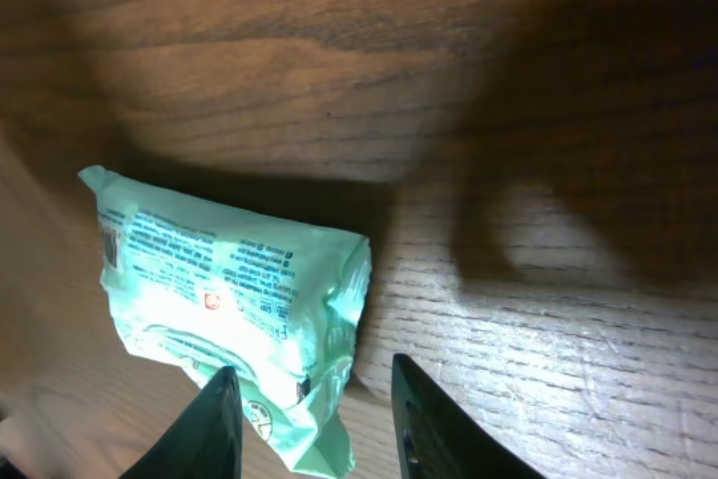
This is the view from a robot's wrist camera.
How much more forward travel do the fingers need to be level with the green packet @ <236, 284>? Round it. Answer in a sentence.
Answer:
The forward offset of the green packet @ <236, 284> from the gripper's fingertips along the tool axis is 3cm.
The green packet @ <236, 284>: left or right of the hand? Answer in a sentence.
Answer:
Aligning the TCP with the green packet @ <236, 284> requires a shift to the left.
